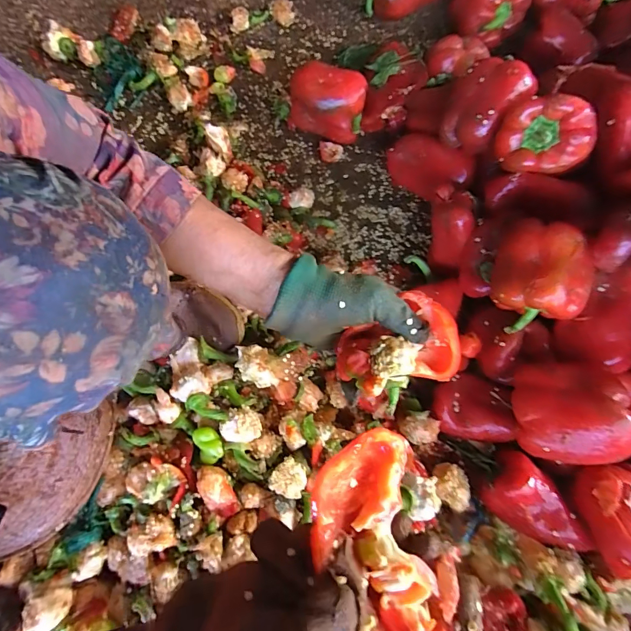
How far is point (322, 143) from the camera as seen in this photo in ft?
1.801

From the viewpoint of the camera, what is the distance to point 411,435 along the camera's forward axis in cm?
44.3

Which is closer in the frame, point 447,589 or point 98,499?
point 447,589

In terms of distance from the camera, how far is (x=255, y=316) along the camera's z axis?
49.9cm

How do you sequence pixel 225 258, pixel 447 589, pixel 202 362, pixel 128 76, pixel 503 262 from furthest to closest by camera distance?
pixel 128 76
pixel 202 362
pixel 503 262
pixel 225 258
pixel 447 589

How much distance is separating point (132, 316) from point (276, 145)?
0.485 m

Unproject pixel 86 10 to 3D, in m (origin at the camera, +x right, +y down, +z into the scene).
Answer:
(-0.332, -0.442, 0.532)

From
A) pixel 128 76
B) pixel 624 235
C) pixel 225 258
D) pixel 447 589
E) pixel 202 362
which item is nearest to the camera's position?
pixel 447 589

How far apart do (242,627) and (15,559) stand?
341 mm

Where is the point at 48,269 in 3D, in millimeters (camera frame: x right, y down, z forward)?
(-90, -16, 125)

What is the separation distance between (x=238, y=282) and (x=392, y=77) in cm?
40.0

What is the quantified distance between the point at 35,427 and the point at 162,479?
0.272m

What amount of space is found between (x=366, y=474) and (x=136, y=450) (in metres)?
0.298

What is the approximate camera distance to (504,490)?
15.60 inches

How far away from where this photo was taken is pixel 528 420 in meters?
0.369

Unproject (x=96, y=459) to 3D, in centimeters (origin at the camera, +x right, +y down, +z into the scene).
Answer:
(-22.6, 14.8, 38.8)

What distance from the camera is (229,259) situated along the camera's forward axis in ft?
0.925

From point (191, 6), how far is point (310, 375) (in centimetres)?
56.8

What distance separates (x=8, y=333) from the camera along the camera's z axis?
118 millimetres

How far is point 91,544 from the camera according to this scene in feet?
1.260

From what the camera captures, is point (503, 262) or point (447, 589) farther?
point (503, 262)

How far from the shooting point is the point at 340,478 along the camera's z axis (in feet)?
0.664
